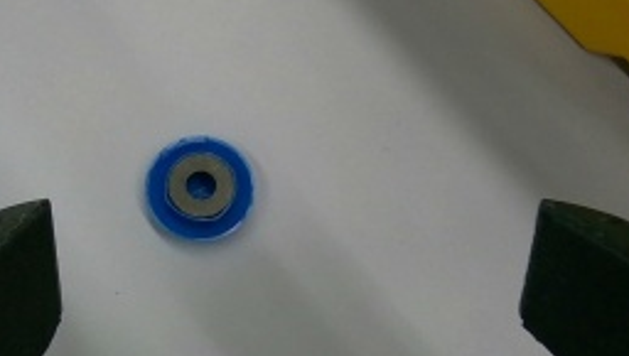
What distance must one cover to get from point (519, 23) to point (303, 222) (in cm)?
10.1

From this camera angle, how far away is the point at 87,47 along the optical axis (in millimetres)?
154

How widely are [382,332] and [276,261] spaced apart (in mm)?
34

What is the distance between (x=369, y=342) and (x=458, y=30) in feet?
0.340

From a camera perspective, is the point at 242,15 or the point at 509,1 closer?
the point at 242,15

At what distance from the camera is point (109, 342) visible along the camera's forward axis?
0.132m

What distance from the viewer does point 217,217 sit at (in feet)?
0.471

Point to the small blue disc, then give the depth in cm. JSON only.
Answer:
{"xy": [200, 190], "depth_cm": 14.7}

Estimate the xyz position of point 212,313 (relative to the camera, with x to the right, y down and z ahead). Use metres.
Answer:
(-0.027, 0.036, 0.140)

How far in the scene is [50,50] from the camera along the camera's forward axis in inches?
5.97

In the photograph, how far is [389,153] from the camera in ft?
0.539

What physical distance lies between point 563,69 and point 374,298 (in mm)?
99

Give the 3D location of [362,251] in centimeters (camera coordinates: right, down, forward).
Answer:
(1.3, 2.1, 15.4)

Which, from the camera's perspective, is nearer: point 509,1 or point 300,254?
point 300,254

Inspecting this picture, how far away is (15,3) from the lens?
15.4 cm

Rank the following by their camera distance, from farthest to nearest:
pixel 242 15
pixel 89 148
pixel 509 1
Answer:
pixel 509 1
pixel 242 15
pixel 89 148

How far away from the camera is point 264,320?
142 millimetres

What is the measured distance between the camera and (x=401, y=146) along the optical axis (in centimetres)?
16.6
